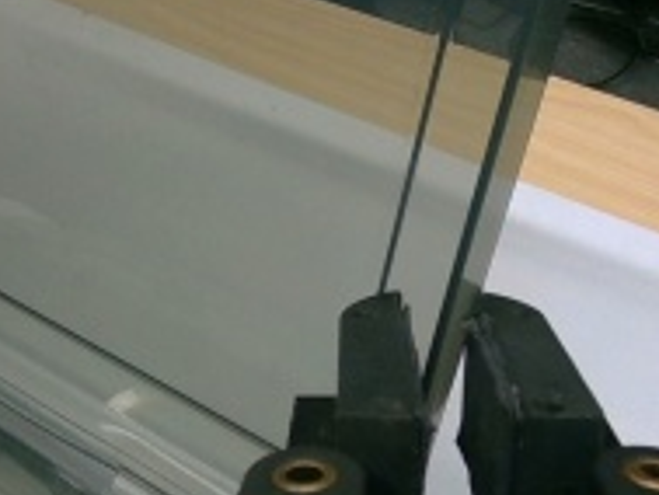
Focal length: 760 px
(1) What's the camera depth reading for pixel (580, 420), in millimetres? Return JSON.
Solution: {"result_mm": 70}
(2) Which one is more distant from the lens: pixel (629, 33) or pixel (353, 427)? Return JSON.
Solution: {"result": "pixel (629, 33)"}
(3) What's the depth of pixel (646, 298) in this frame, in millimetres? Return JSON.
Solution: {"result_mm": 204}
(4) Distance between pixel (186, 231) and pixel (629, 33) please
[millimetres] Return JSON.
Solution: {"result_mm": 1653}
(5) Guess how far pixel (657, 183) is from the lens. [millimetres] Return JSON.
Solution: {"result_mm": 275}
